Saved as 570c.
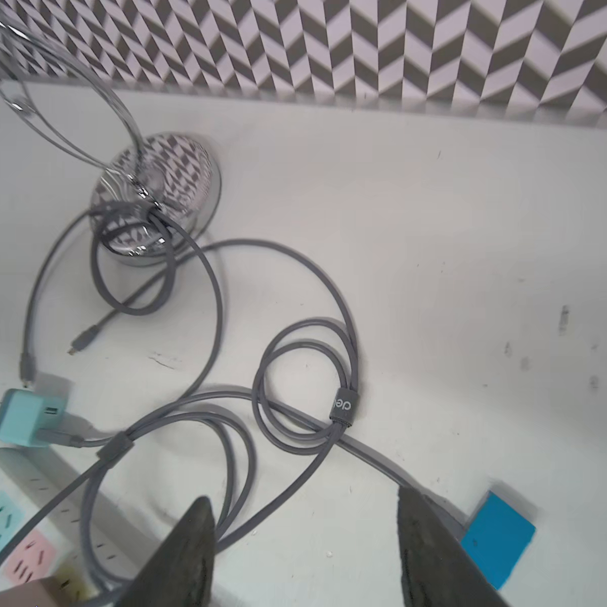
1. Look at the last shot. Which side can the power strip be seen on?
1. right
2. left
2.
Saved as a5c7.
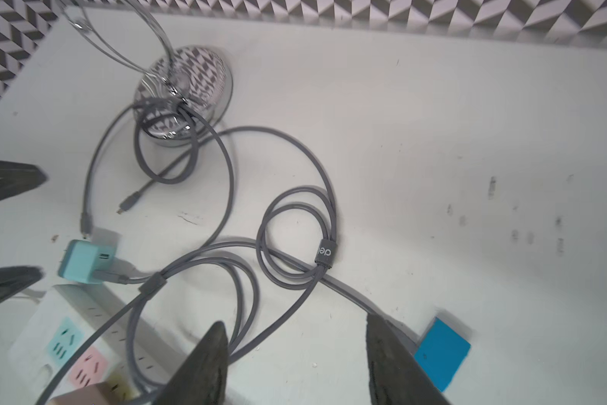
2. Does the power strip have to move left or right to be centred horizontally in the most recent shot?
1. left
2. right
2.
